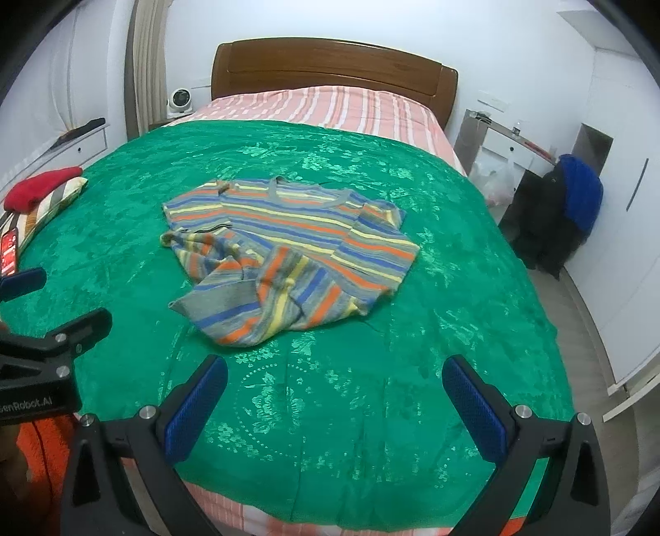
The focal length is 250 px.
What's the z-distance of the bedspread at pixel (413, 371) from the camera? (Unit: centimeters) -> Maybe 25.7 cm.
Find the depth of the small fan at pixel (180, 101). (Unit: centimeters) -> I'd estimate 139.4 cm.
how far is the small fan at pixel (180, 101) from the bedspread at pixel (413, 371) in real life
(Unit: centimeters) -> It comes to 235.6 cm.
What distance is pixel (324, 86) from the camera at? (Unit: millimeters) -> I'd say 1214 mm.
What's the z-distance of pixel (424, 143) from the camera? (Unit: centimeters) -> About 110.1 cm.
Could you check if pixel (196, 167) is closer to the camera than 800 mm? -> yes
